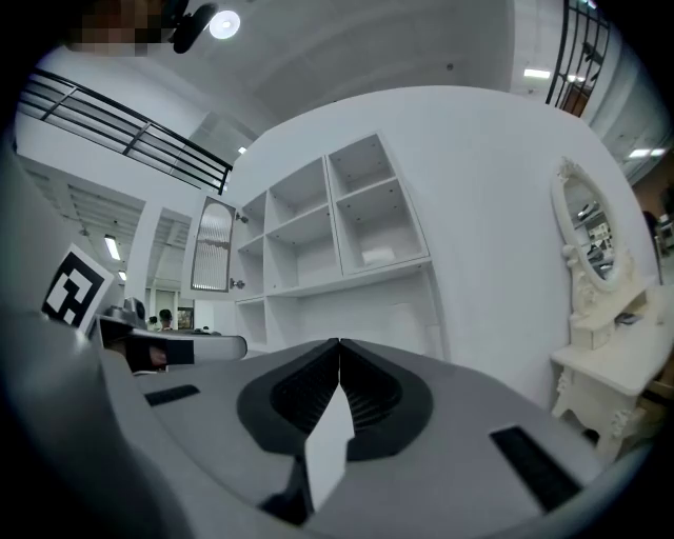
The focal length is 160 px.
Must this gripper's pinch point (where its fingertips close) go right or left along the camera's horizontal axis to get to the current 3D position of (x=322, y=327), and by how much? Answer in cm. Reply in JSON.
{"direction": "left", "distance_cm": 7.9}

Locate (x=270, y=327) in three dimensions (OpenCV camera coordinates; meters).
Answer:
(-0.322, 0.291, 0.686)

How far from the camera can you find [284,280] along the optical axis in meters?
0.85

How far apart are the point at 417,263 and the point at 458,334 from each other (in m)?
0.39

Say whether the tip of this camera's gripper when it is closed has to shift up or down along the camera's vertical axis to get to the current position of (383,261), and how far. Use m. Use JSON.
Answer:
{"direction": "up", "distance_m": 0.067}

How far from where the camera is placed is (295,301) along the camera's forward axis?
2.914 ft

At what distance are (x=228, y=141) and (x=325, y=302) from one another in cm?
480.0

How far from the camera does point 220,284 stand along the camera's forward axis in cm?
77.3

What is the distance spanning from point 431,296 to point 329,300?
50.1cm

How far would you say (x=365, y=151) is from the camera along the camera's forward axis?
0.70m

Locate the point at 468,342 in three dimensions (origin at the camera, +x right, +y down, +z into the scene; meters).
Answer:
(0.527, 0.313, 0.505)

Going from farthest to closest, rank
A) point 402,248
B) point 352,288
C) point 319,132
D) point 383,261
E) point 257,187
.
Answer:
point 257,187, point 319,132, point 352,288, point 402,248, point 383,261

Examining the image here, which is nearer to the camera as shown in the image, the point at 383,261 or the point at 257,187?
the point at 383,261

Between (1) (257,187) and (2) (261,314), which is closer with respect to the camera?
(2) (261,314)

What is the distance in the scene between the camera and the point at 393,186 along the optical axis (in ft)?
1.84

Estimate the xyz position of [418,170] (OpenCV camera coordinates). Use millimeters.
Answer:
(423, -509, 717)

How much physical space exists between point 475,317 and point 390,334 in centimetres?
37.3

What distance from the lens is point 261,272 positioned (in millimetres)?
1054

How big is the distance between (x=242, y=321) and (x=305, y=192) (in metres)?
0.89

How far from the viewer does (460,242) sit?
1.928 ft

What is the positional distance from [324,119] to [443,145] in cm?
116.7

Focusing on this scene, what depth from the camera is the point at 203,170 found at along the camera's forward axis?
6.506 feet

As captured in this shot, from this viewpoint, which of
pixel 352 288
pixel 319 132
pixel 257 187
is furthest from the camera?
pixel 257 187

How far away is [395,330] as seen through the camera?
50.6cm

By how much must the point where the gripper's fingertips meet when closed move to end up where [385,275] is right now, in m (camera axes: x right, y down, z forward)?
(0.182, -0.019, 0.468)

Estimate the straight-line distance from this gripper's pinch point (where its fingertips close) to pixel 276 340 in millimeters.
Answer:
727
